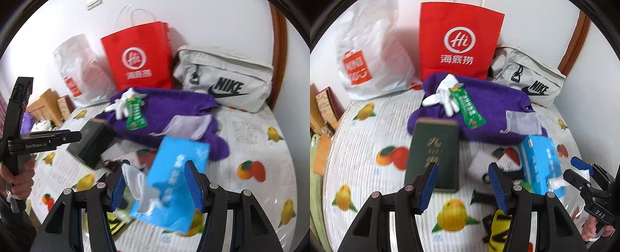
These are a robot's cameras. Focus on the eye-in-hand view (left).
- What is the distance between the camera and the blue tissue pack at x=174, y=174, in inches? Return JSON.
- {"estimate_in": 6.7}
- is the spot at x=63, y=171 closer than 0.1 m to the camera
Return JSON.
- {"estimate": false}
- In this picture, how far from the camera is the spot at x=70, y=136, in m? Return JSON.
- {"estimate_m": 0.159}
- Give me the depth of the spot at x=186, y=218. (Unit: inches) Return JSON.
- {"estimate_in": 5.0}
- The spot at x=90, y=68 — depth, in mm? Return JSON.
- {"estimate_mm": 363}
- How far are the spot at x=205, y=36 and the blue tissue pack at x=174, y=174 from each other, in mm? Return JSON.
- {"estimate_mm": 491}
